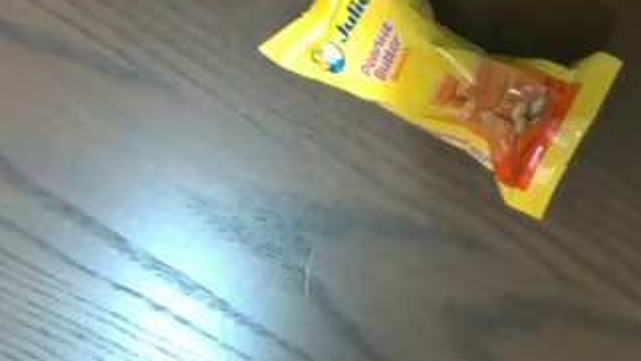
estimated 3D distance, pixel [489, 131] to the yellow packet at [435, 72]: 32 mm
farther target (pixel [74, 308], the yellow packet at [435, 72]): pixel [74, 308]
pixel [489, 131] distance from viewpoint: 233 mm
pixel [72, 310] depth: 278 mm
